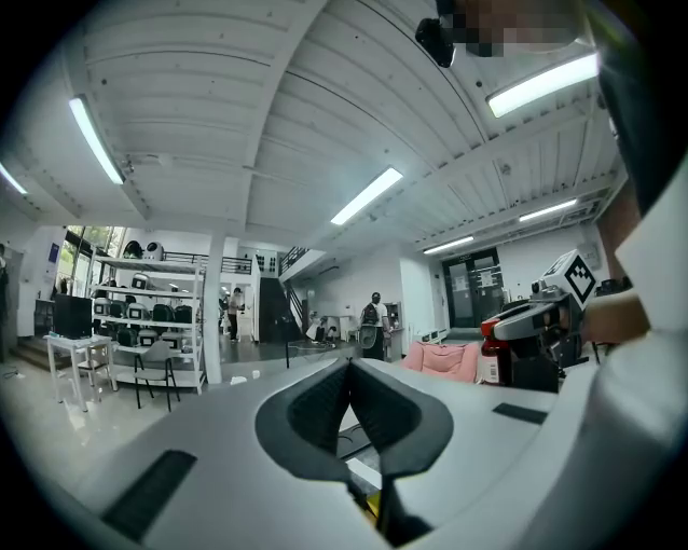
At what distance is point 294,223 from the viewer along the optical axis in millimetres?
3168

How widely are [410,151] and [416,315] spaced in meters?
3.60

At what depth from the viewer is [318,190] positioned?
2.27m

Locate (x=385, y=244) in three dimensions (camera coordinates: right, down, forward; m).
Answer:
(1.109, -0.826, 4.244)

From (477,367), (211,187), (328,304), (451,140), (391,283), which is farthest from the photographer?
(328,304)

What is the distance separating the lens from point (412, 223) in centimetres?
331.1

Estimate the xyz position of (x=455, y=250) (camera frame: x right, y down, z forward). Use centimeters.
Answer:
(362.7, -80.1, 466.5)

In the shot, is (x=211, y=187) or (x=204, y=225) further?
(x=204, y=225)

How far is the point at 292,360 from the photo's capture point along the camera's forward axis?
10.019ft

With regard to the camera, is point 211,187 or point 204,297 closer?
point 211,187

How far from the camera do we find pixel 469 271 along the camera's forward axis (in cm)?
465.6

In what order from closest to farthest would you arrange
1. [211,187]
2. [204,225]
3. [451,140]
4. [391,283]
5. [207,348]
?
[451,140], [211,187], [207,348], [204,225], [391,283]

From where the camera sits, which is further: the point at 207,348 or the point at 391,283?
the point at 391,283

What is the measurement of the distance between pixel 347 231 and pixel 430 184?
1916 millimetres

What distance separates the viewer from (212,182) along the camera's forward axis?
5.851ft

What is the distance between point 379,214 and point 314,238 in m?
1.70

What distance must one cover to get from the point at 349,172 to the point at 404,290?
2.93m

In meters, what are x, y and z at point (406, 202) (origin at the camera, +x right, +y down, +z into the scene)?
(0.960, -1.139, 2.325)

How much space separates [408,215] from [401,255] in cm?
127.0

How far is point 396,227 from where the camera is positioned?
11.354ft

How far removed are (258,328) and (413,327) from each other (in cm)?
436.1

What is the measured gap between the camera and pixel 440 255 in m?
5.16

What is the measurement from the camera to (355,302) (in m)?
4.85
